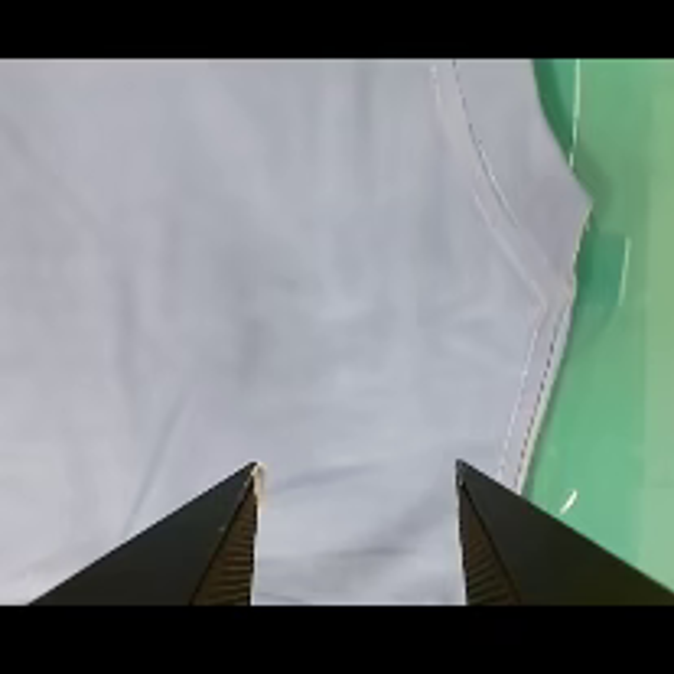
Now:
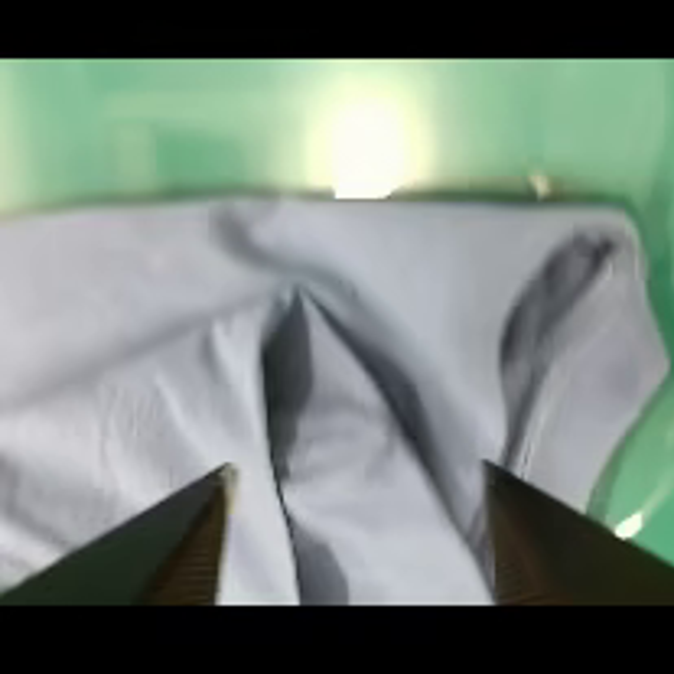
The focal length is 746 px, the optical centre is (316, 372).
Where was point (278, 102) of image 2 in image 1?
out of view
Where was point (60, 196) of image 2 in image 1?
out of view
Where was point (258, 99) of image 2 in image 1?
out of view
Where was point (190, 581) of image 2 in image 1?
on the gripper
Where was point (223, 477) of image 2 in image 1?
on the gripper
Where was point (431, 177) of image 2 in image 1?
out of view
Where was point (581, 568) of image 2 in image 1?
on the gripper
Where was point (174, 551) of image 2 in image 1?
on the gripper
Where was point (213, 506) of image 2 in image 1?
on the gripper
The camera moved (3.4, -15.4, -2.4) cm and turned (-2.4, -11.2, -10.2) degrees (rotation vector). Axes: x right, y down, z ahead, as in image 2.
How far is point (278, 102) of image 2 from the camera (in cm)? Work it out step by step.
In image 1: out of view, so can't triangulate
Estimated depth ≈ 24.5 cm
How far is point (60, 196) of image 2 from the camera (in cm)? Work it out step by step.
In image 1: out of view, so can't triangulate
Estimated depth ≈ 29.3 cm
